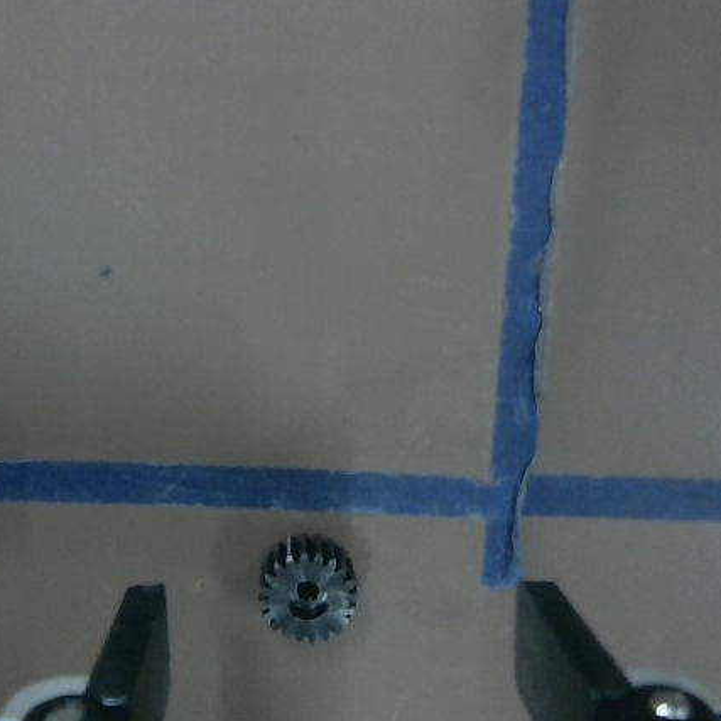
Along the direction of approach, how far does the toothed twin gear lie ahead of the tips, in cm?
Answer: 1.5 cm
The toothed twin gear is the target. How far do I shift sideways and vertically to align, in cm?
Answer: left by 0.5 cm, up by 0.1 cm
